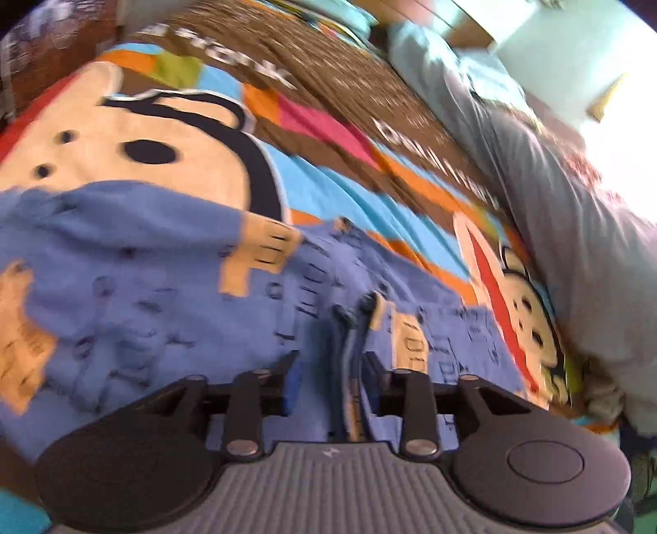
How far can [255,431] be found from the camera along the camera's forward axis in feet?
0.21

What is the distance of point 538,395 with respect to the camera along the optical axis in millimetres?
323

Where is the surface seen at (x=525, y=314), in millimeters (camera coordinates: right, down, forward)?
(339, 50, 456)

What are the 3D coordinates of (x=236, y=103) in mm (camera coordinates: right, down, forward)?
(-110, -210, 293)

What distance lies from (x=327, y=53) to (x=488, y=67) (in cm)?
104.2

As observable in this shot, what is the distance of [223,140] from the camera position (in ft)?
0.79

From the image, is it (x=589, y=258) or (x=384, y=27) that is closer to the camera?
(x=589, y=258)

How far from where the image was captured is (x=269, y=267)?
18.2 centimetres

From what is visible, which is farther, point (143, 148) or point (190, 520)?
point (143, 148)

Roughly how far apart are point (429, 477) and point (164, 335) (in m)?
0.12

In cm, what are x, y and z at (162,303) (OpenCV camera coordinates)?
(-7.8, 0.8, 12.4)

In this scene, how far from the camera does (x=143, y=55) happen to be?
232 millimetres

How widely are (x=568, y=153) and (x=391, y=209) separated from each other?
31.15 inches

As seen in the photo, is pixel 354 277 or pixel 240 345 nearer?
pixel 240 345

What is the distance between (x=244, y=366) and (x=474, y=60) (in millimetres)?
1711

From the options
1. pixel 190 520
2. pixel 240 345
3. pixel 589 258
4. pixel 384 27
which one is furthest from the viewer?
pixel 384 27

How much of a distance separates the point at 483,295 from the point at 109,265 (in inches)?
16.33

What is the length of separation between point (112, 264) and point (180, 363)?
0.177 ft

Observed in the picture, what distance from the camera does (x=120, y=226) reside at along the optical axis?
0.368ft

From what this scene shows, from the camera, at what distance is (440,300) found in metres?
0.29

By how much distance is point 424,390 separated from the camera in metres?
0.08

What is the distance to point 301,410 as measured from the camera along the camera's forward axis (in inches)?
5.64

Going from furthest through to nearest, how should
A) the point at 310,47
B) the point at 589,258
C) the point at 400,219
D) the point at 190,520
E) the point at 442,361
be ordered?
the point at 310,47 > the point at 589,258 > the point at 400,219 > the point at 442,361 > the point at 190,520
